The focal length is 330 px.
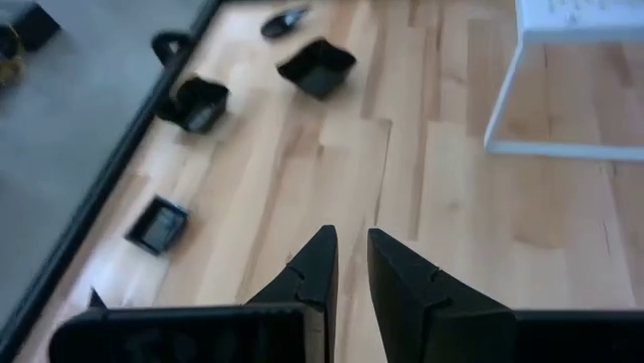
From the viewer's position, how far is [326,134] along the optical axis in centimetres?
42.2

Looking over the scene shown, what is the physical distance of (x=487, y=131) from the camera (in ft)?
1.14

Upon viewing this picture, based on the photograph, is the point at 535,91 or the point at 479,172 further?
the point at 535,91

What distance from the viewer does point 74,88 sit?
2206 millimetres

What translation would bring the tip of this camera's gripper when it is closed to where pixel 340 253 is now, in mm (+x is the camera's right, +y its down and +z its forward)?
(6, 53, 230)

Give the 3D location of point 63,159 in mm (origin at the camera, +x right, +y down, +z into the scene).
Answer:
(-1511, -142, 1865)

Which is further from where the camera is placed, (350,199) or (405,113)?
(405,113)

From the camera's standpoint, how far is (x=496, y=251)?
0.31m

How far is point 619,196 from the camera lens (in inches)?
12.30

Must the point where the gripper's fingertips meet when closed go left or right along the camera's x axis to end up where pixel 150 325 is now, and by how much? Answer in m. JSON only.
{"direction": "left", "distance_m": 0.029}

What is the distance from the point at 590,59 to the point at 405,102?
0.23 m

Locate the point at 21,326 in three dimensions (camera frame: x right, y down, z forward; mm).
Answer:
(-335, 157, 357)

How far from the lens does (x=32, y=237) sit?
1.62 m

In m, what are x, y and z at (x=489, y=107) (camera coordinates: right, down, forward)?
(0.200, -0.093, 0.394)

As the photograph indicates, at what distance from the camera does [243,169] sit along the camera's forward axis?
0.42 m

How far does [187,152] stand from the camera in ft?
1.49

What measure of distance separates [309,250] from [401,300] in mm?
27

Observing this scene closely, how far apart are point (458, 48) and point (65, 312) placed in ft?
1.94

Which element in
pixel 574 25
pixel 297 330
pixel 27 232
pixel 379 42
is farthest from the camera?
pixel 27 232

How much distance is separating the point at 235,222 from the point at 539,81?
40.8 cm

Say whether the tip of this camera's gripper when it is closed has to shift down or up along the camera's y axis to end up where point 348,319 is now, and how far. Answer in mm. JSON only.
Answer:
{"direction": "down", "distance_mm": 107}

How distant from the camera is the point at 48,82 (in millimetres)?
2300

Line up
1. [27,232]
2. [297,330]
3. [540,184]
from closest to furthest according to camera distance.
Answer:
[297,330] → [540,184] → [27,232]

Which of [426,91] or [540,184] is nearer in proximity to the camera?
[540,184]

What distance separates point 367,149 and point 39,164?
2269mm

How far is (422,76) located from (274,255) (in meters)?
0.30

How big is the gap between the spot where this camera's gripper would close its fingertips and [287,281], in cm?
4.5
